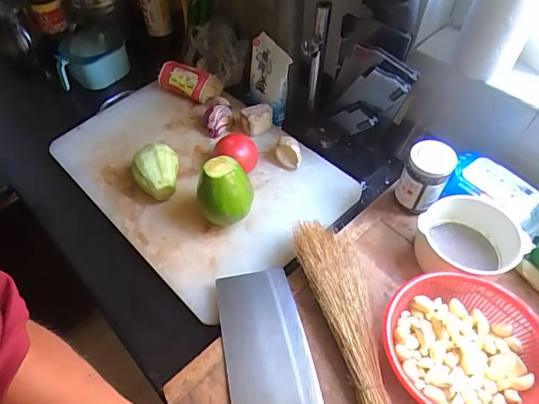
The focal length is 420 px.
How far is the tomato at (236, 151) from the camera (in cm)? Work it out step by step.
Edges: (218, 141), (257, 162)
Real size: about 7.7 cm
Apparent size = sqrt((257 - 218)^2 + (162 - 141)^2) = 44 px
Distance from the camera = focal length * real size / apparent size = 420 * 7.7 / 44 = 73.5 cm
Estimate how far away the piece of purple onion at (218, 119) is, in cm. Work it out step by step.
Edges: (218, 104), (218, 137)
Real size: about 6.2 cm
Apparent size = 137 - 104 = 33 px
Distance from the camera = focal length * real size / apparent size = 420 * 6.2 / 33 = 78.9 cm
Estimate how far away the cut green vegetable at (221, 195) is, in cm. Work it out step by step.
Edges: (224, 155), (224, 226)
Real size: about 10.8 cm
Apparent size = 226 - 155 = 71 px
Distance from the camera = focal length * real size / apparent size = 420 * 10.8 / 71 = 63.9 cm
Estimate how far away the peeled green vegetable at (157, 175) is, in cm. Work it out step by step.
Edges: (159, 142), (159, 201)
Real size: about 9.8 cm
Apparent size = 201 - 142 = 59 px
Distance from the camera = focal length * real size / apparent size = 420 * 9.8 / 59 = 69.8 cm
